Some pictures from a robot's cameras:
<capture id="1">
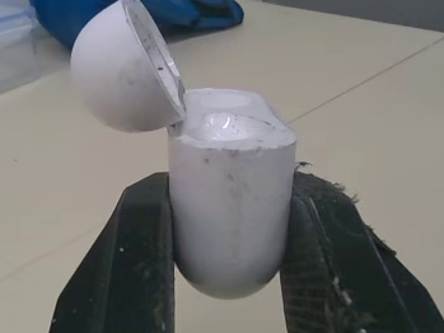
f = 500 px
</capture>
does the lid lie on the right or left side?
Left.
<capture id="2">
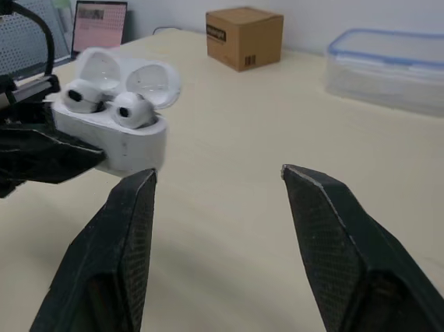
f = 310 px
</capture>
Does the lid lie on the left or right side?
Left.
